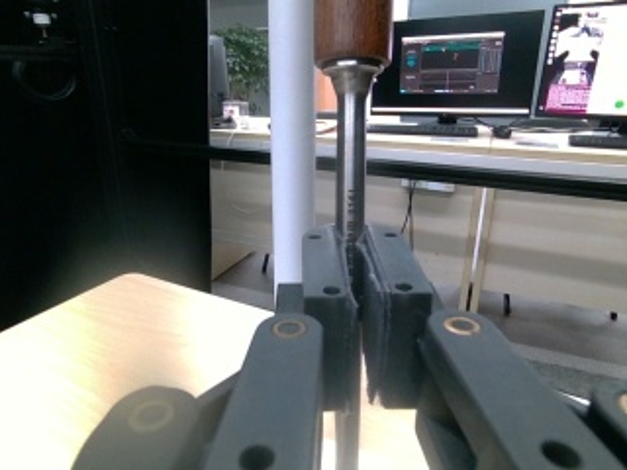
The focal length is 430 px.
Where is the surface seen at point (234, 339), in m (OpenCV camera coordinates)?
(-0.098, 0.129, 0.520)

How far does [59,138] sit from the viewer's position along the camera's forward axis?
1378mm

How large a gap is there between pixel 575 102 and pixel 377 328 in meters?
1.724

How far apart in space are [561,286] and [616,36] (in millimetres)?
828

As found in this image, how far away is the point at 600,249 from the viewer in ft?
4.113

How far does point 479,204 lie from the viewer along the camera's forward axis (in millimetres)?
1356

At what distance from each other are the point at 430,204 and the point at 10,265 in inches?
52.91

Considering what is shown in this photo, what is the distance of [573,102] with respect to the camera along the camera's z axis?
1.477 meters

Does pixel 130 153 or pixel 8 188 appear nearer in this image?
pixel 8 188

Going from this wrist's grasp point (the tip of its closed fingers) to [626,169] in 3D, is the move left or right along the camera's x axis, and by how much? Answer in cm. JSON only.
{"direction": "right", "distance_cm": 71.0}

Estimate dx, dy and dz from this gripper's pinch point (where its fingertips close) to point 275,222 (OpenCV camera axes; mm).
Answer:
(-25, -14, 77)

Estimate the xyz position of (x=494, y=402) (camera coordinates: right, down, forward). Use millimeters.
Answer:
(24, 22, 56)

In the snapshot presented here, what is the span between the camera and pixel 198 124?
133.0 cm

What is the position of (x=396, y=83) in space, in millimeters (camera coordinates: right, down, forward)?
(339, -619, 1736)

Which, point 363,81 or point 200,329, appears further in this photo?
point 200,329

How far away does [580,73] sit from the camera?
4.722 ft

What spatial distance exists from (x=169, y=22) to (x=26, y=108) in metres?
0.510

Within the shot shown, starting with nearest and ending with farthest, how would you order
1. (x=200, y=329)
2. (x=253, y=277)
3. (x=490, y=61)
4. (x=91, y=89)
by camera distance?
(x=200, y=329), (x=91, y=89), (x=490, y=61), (x=253, y=277)

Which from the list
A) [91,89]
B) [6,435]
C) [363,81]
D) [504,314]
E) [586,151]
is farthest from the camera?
[504,314]

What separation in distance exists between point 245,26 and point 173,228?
2.329 metres

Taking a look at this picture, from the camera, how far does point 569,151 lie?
122.1 centimetres

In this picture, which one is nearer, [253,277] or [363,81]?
[363,81]

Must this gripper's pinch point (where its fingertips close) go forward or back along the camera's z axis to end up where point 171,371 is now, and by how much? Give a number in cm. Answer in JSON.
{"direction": "forward", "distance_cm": 35.2}

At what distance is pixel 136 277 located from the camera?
2.233 ft

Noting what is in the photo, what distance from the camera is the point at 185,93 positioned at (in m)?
1.308

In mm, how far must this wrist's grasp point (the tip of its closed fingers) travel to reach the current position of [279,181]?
77

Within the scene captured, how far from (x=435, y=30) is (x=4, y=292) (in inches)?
68.13
